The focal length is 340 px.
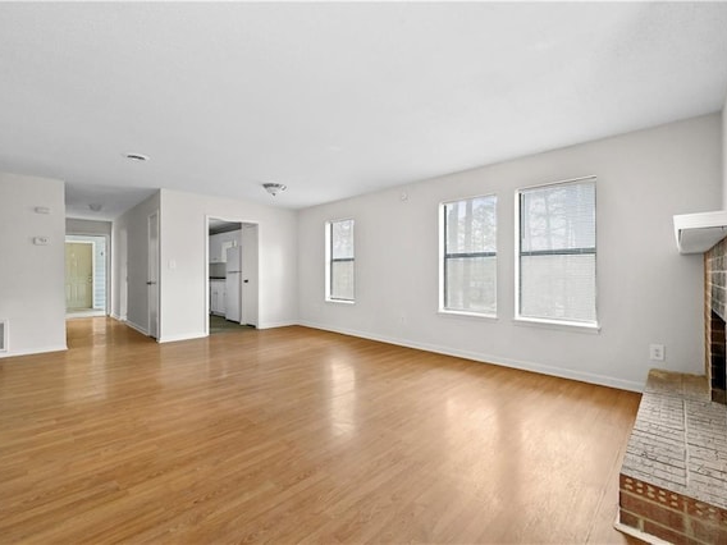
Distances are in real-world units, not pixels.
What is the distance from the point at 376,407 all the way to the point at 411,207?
316 cm

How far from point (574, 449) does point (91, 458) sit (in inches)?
118

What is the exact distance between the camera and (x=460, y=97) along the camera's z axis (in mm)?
2598

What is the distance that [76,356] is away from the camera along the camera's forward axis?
4606 mm

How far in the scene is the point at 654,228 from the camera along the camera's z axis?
3.13 metres

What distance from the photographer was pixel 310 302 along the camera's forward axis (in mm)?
7059

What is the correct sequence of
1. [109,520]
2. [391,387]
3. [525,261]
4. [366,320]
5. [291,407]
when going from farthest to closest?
1. [366,320]
2. [525,261]
3. [391,387]
4. [291,407]
5. [109,520]

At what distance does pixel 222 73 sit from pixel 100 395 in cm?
297

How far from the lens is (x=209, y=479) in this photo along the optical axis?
1.87m

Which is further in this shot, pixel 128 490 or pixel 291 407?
pixel 291 407

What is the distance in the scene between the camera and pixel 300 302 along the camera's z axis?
7.34 meters

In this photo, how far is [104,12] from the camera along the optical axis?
1702 mm

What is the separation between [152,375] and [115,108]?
265 centimetres

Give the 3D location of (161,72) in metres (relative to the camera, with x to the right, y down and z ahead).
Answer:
(-1.32, -1.31, 2.24)

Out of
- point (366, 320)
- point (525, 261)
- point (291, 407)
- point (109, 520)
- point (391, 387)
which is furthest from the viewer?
point (366, 320)

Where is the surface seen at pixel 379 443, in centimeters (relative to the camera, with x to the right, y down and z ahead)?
(11, 113, 228)

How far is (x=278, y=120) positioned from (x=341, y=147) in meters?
0.83

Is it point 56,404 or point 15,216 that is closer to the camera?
point 56,404

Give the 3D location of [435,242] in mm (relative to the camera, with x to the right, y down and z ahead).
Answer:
(1020, -427, 4863)

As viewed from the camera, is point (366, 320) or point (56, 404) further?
point (366, 320)

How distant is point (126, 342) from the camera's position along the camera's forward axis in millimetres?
5520

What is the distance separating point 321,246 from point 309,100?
4241mm

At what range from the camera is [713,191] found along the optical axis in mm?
2872
